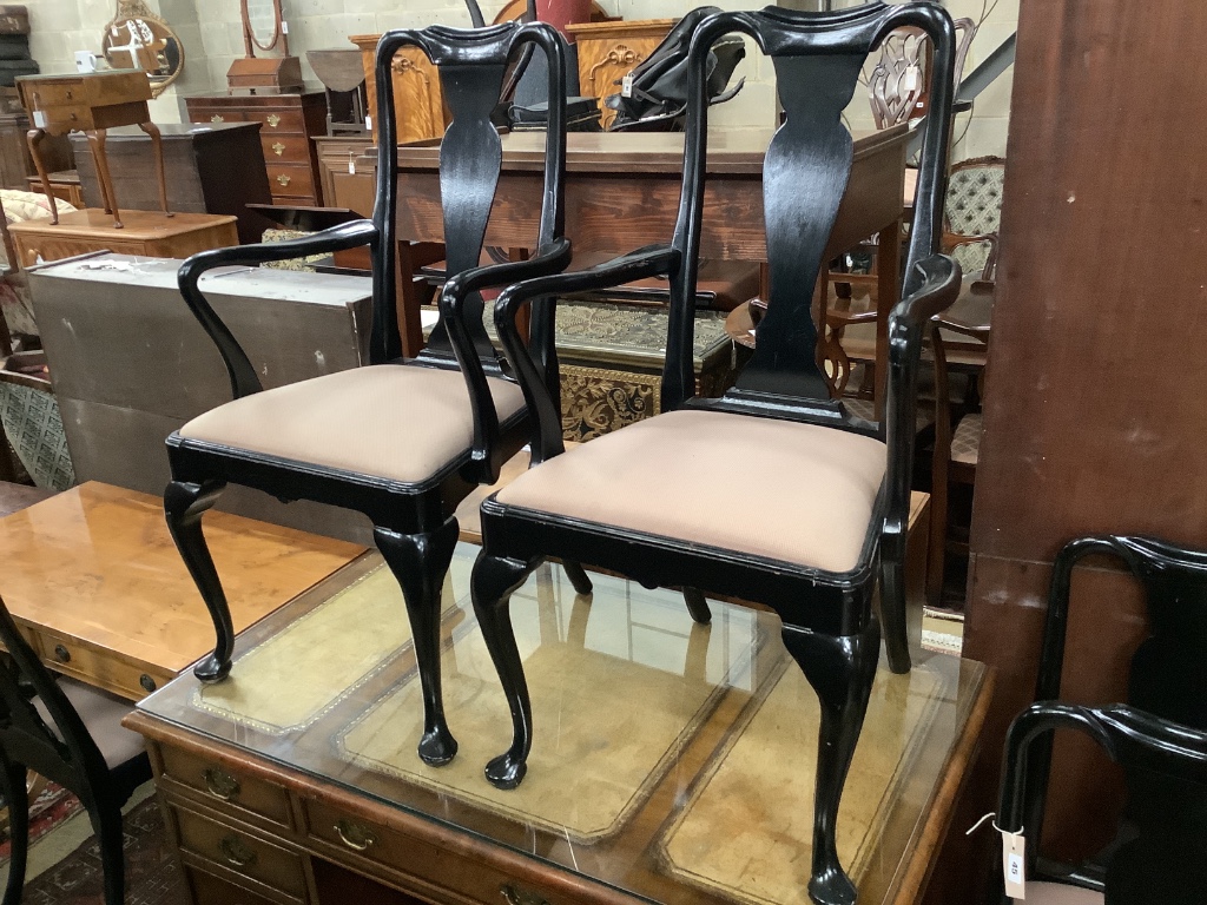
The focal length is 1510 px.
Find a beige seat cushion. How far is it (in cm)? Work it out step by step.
Location: (720, 484)
Endpoints: (500, 491), (872, 495)
Apparent size = √((872 - 500)² + (495 - 491)²) = 372 px
True size ≈ 47.6 cm
Depth = focal length × true size / apparent size = 1510 × 47.6 / 372 = 193.2 cm
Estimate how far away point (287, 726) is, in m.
2.302
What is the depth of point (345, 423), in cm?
215.9
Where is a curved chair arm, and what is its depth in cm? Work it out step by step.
Location: (907, 383)
Endpoints: (890, 554), (928, 257)
Apparent size = √((928 - 890)² + (554 - 257)²) = 299 px
True size ≈ 36.6 cm
Depth = focal length × true size / apparent size = 1510 × 36.6 / 299 = 184.8 cm
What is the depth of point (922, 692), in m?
2.269
